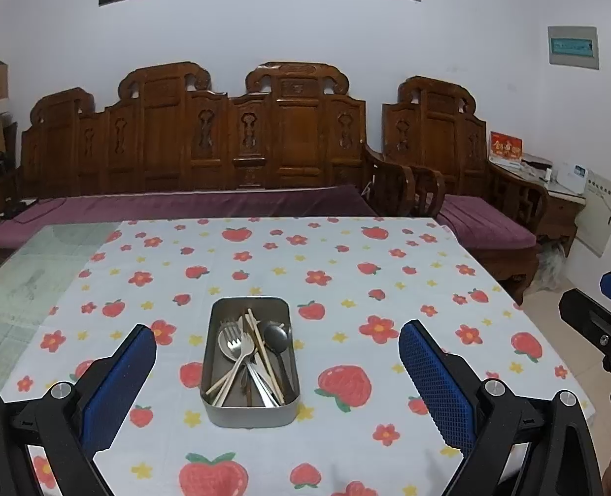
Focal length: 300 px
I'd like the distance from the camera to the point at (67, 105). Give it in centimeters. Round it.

Around 120 centimeters.

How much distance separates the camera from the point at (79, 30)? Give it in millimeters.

It's about 1026 millimeters away.

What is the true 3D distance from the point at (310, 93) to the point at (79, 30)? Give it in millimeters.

Somewhere around 1447 millimeters.

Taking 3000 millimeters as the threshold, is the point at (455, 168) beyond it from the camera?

no

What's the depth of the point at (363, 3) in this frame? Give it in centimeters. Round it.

120 centimeters, roughly.

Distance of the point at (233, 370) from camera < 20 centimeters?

no

